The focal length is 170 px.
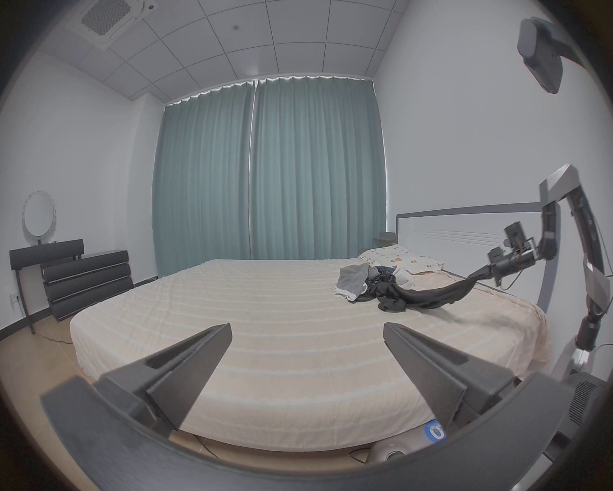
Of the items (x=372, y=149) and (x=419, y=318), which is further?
(x=372, y=149)

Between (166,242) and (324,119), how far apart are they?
2.793 metres

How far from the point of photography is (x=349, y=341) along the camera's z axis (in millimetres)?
441

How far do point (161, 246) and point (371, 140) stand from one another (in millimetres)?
3332

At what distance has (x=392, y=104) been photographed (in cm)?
141.8

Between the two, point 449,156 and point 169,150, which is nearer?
point 449,156

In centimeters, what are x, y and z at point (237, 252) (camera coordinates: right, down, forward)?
(-86.8, 8.4, 201.1)

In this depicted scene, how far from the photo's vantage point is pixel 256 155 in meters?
1.868

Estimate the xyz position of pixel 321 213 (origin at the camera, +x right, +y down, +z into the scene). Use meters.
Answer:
(0.180, -0.386, 1.957)

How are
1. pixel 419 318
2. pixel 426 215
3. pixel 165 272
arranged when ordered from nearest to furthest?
pixel 419 318, pixel 426 215, pixel 165 272

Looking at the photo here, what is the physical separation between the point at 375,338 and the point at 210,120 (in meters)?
2.893

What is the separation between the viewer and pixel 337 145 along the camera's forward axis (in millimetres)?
1853

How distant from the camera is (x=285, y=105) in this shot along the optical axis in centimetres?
177.8

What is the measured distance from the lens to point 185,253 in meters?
2.025

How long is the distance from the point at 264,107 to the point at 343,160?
4.209 feet

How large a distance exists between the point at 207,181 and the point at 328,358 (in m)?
2.331

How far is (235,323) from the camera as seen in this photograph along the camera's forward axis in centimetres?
52.9

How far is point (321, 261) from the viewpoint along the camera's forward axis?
5.113ft

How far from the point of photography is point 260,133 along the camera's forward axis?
182.9 centimetres

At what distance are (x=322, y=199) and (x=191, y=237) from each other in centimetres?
183.1

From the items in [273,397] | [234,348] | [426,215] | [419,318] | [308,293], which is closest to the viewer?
[273,397]

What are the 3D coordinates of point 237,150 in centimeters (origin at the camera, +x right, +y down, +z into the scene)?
(-87.2, -121.4, 185.5)

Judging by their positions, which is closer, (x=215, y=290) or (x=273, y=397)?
(x=273, y=397)
